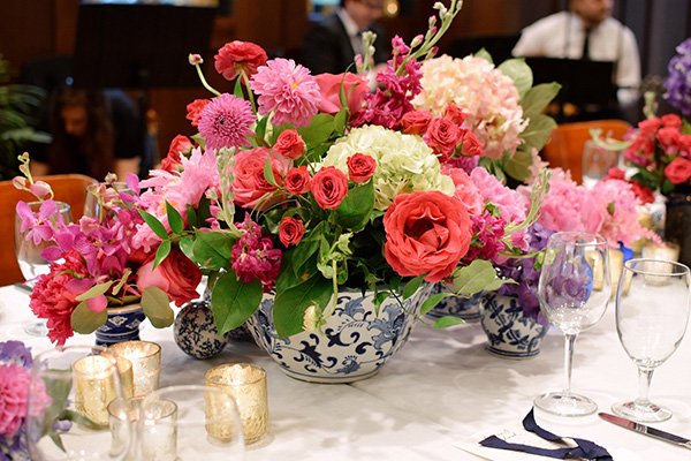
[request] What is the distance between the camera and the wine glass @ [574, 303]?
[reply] 1.49 m
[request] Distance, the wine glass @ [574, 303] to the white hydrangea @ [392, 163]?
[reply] 0.27 m
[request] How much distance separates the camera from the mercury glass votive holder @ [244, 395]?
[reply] 1.40 m
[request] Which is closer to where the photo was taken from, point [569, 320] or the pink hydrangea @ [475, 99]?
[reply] point [569, 320]
